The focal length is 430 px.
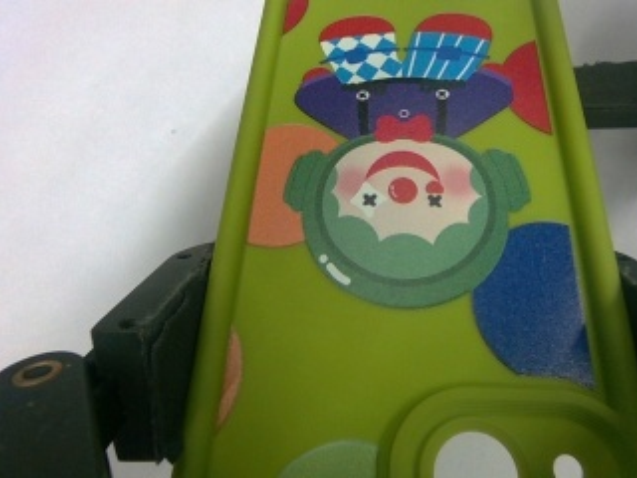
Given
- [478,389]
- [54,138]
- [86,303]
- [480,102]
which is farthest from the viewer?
[54,138]

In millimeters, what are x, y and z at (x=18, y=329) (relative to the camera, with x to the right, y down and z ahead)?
(-102, 31, 156)

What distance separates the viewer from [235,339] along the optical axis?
0.071 m

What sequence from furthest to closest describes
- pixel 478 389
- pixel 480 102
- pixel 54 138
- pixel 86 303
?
pixel 54 138, pixel 86 303, pixel 480 102, pixel 478 389

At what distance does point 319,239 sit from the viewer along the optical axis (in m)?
0.075

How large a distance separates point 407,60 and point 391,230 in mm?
39

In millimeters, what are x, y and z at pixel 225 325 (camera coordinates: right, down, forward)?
(-15, 14, 72)

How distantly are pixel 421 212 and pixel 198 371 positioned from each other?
0.045m

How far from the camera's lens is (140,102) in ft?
0.601

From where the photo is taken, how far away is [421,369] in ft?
0.210

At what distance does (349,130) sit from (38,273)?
0.136m

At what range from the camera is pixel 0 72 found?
0.191 meters

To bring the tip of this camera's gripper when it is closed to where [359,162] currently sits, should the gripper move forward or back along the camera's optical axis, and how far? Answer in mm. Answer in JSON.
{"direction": "back", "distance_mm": 31}

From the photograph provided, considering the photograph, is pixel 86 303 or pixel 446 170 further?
pixel 86 303

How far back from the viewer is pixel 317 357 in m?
0.067

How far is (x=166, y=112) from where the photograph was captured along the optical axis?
18.1 cm

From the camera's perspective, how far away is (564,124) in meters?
0.076

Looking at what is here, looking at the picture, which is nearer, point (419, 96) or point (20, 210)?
point (419, 96)

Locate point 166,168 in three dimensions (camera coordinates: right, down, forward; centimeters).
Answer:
(-5.9, -2.8, 17.3)

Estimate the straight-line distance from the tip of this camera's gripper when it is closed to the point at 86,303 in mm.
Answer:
112

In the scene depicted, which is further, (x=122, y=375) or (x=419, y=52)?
(x=419, y=52)

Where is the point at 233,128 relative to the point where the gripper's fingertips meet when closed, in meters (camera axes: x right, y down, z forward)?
(-0.054, -0.051, 0.066)

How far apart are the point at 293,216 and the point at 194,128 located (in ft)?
0.384

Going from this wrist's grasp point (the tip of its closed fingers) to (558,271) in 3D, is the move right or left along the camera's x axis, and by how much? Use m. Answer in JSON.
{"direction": "right", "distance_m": 0.019}

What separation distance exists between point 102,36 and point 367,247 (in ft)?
0.601

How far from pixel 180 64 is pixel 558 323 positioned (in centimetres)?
18.0

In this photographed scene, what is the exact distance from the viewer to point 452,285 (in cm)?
6.8
